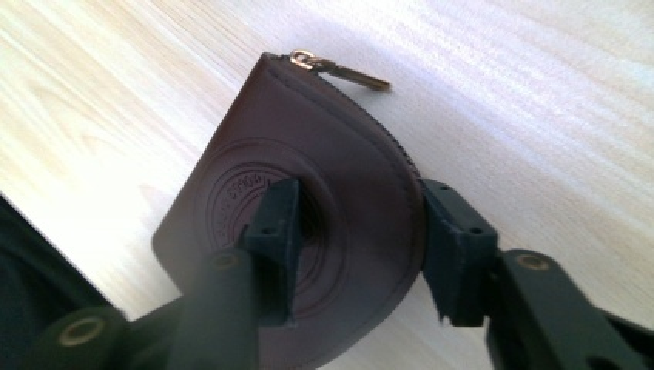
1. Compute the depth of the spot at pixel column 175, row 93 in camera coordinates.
The spot at pixel column 175, row 93 sits about 15.4 cm away.
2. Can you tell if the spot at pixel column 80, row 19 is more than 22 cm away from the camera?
no
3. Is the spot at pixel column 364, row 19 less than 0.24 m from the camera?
yes
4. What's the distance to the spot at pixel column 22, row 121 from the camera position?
Looks like 18.4 cm.
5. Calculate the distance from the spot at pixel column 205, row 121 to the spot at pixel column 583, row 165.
14.9 cm or so.
